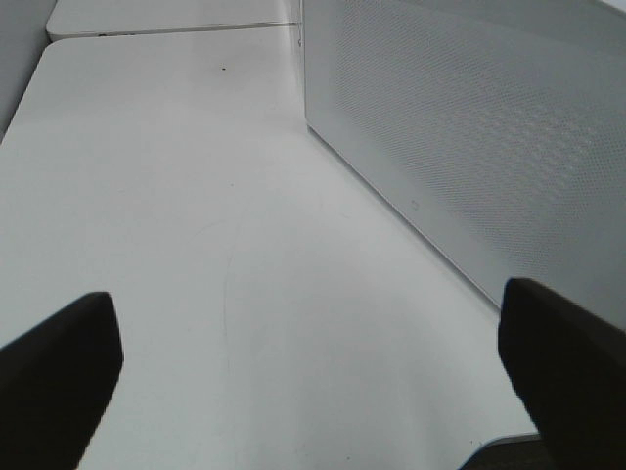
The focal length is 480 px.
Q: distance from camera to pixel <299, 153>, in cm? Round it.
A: 53 cm
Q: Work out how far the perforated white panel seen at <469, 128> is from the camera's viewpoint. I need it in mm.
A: 335 mm
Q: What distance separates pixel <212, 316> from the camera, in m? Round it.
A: 0.40 m
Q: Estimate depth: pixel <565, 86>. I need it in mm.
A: 261 mm
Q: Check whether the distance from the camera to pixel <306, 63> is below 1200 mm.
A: yes
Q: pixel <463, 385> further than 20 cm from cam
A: yes
